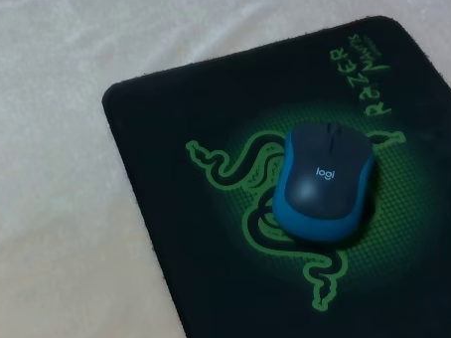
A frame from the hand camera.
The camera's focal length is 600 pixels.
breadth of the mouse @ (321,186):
5.2 centimeters
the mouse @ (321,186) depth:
36.7 centimeters
